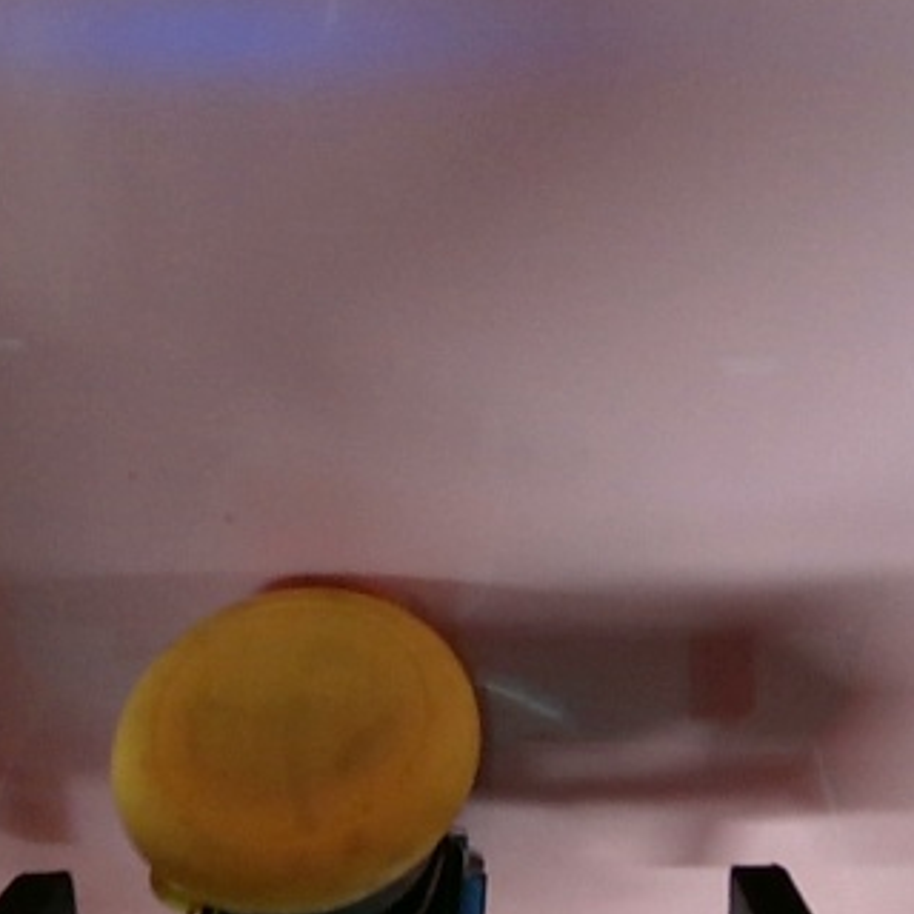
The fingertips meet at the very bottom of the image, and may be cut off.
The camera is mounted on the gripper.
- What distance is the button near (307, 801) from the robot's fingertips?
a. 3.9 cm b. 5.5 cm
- b
